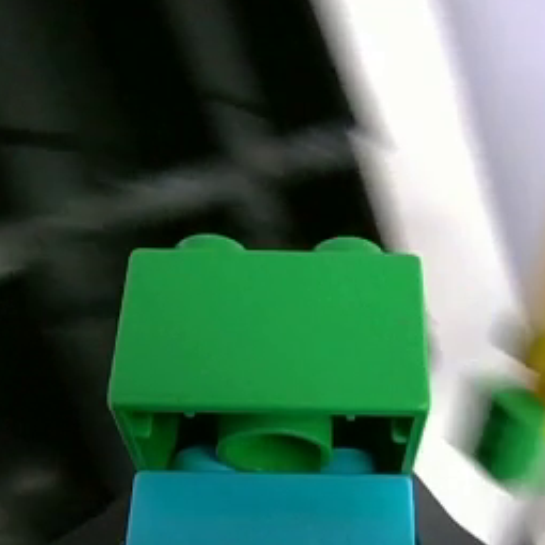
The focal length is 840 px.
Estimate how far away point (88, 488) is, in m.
0.338
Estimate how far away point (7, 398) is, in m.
0.344
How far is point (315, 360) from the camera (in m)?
0.089
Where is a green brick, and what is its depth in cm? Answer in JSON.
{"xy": [304, 338], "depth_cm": 9.0}
